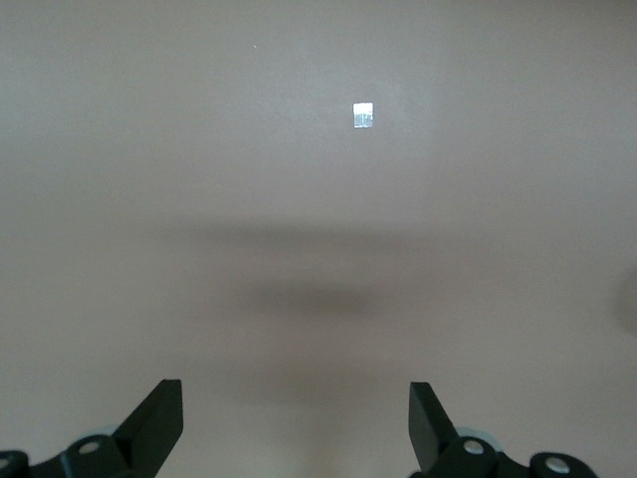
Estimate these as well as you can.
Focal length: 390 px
Q: Need the left-right offset of the small white square seen at <363, 116> wrt the fingertips.
A: About 6.5 cm to the right, I think.
Q: State the up/down offset of the small white square seen at <363, 116> from the gripper's pointing line in the tool frame.
A: It's 19.9 cm up.
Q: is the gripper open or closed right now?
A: wide open
Q: I need the approach-axis distance from the fingertips to the small white square seen at <363, 116>.
A: Still 36.0 cm.
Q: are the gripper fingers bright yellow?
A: no, the gripper fingers are black.
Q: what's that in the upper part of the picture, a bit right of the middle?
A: it's a small, shiny, whitish square patch, maybe a reflection or a bit of foil.
